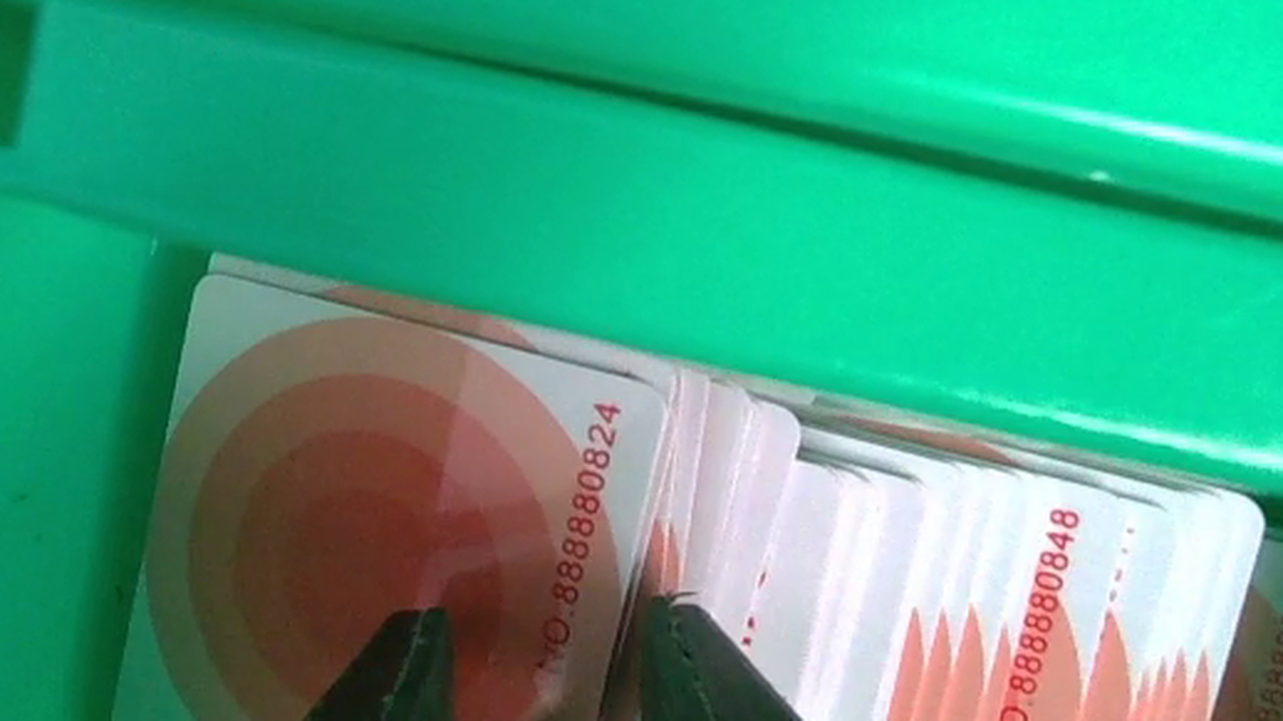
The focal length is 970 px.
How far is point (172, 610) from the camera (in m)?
0.10
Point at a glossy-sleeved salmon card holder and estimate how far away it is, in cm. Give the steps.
Pixel: (370, 464)
Edges: (140, 583), (607, 673)
Apparent span = √((607 − 140)² + (673 − 583)²) = 476 px
Actual span ≈ 4.7 cm
Distance from the camera = focal length × actual span ÷ apparent span = 970 × 4.7 ÷ 476 = 9.6 cm
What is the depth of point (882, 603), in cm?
9.9
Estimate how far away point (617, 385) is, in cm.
8.5
